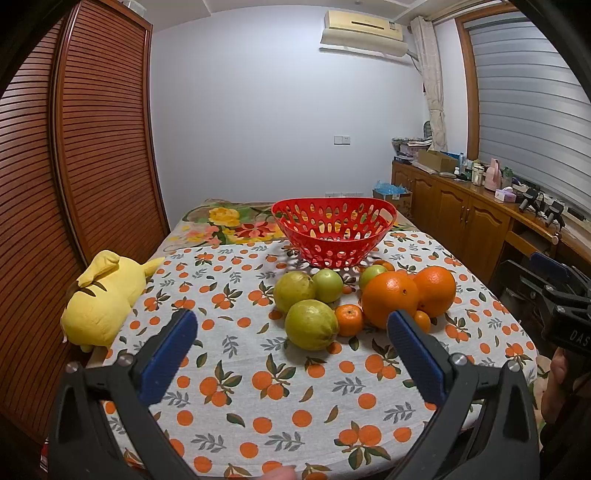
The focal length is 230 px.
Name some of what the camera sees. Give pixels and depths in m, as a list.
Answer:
- orange-print tablecloth (236, 391): 0.216 m
- red perforated basket (334, 231): 0.540 m

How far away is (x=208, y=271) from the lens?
443mm

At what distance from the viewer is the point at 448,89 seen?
1403 millimetres

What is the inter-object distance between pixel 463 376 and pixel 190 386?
0.278 m

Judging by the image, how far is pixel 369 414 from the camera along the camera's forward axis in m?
0.182

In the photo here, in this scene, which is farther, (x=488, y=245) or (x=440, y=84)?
(x=440, y=84)

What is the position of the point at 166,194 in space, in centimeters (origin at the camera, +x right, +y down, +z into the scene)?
(-139.5, -56.4, 216.2)

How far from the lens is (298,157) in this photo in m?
2.150

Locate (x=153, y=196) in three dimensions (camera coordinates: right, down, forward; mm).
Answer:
(-833, -290, 1140)

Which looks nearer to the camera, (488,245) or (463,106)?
(488,245)

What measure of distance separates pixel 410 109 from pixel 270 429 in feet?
9.042

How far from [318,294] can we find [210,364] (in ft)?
0.609

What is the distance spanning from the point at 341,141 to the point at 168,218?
205.9 centimetres

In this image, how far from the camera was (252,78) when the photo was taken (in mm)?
1704

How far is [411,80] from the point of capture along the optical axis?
5.711 ft

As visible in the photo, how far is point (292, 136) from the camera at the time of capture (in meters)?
2.035

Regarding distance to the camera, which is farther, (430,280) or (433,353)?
(430,280)

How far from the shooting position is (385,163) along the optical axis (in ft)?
7.293
